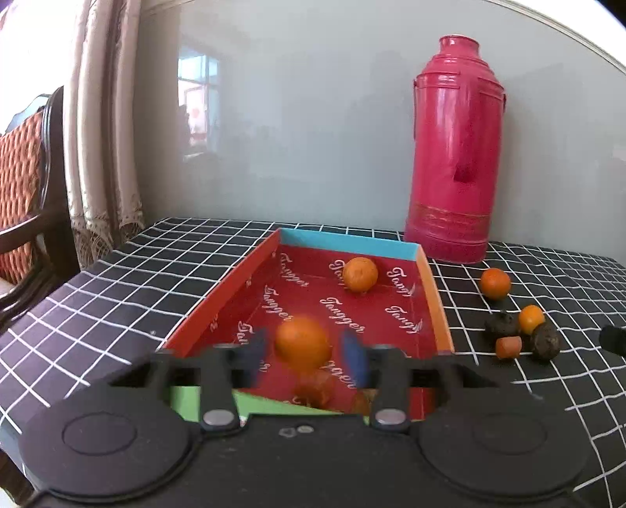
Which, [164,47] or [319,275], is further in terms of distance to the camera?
[164,47]

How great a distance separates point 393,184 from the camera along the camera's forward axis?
0.524 meters

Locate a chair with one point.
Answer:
(27, 187)

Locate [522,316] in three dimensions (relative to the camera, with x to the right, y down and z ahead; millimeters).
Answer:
(227, 55, 241)

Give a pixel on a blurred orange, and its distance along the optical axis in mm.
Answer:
(302, 343), 134 mm

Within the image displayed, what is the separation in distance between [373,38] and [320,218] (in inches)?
14.98

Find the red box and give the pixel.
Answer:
[219,309]

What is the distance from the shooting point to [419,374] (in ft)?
0.286

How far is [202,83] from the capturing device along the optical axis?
501 mm

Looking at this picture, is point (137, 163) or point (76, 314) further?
point (137, 163)

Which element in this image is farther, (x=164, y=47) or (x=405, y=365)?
(x=164, y=47)

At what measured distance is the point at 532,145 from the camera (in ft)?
1.397

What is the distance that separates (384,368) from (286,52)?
1.904 ft

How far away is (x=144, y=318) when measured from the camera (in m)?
0.263

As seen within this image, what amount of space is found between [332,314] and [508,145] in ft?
1.624

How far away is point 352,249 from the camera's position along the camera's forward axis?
0.331m

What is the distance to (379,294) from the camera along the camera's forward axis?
319 millimetres

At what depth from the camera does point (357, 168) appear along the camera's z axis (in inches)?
20.66

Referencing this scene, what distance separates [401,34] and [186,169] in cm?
52.9

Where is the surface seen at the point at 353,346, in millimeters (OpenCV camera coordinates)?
(18, 32, 110)
